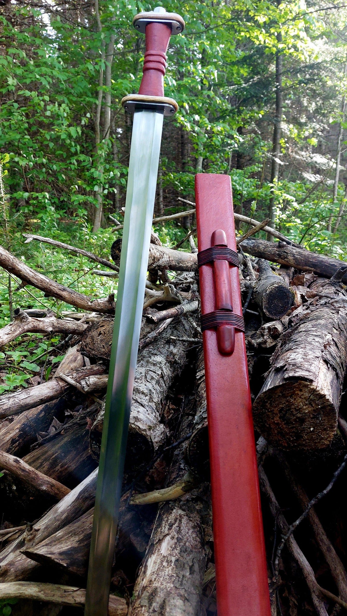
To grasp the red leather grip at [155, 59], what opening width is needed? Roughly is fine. 4 cm
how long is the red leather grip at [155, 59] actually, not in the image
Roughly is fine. 13 cm
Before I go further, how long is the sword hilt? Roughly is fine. 18 cm
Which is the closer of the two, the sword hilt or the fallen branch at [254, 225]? The sword hilt
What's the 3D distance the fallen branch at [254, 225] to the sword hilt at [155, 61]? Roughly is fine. 58 cm
